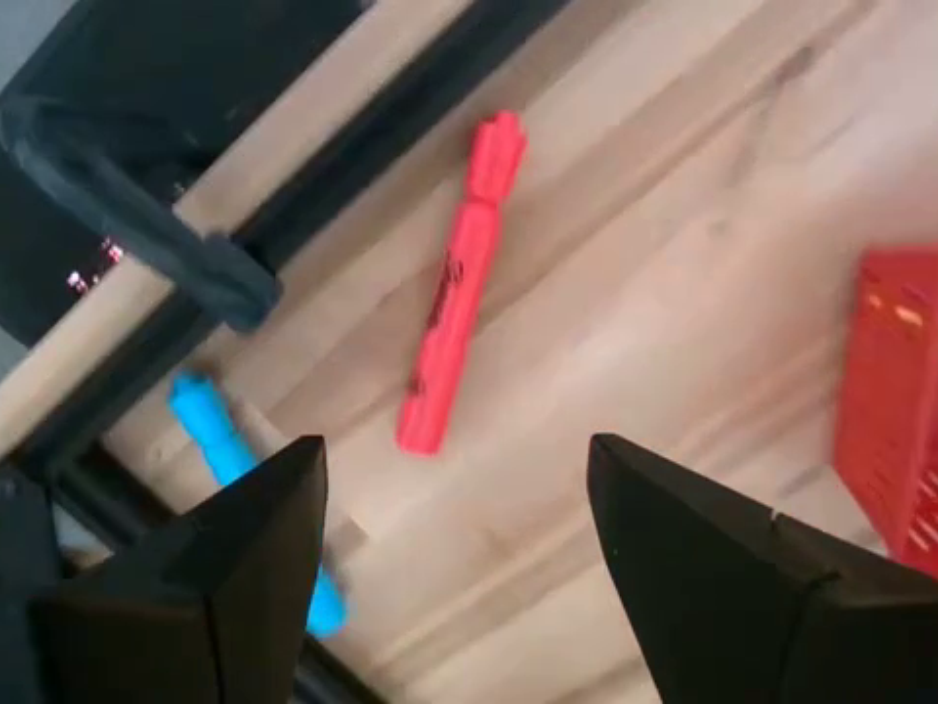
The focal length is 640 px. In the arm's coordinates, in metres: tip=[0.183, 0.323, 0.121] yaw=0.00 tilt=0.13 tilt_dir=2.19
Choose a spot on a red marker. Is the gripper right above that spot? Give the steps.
Red marker: at (460, 284)
Going straight down, the gripper lands at: (461, 331)
Offset right in the image ≈ -0.001 m
Offset up in the image ≈ 0.017 m
Image right, in the arm's axes = (cos(yaw), sin(yaw)) = (cos(0.00), sin(0.00)) = (1.000, 0.000)
Image up, in the arm's axes = (-sin(yaw), cos(yaw)) = (0.000, 1.000)
Move = offset right × image right + offset up × image up = -0.001 × (1.000, 0.000) + 0.017 × (0.000, 1.000) = (-0.001, 0.017) m
Target = tip + move = (0.183, 0.323) + (-0.001, 0.017) = (0.182, 0.340) m
Length of the move = √((-0.001)² + 0.017²) = 0.017 m
Lined up (within 0.02 m)? 0.017 < 0.02, so yes
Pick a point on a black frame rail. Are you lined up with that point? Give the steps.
Black frame rail: at (303, 216)
Going straight down, the gripper lands at: (461, 331)
Offset right in the image ≈ -0.054 m
Offset up in the image ≈ 0.041 m
Image right, in the arm's axes = (cos(yaw), sin(yaw)) = (cos(0.00), sin(0.00)) = (1.000, 0.000)
Image up, in the arm's axes = (-sin(yaw), cos(yaw)) = (0.000, 1.000)
Move = offset right × image right + offset up × image up = -0.054 × (1.000, 0.000) + 0.041 × (0.000, 1.000) = (-0.054, 0.041) m
Target = tip + move = (0.183, 0.323) + (-0.054, 0.041) = (0.129, 0.364) m
Length of the move = √((-0.054)² + 0.041²) = 0.068 m
Lined up (within 0.02 m)? 0.068 ≥ 0.02, so no
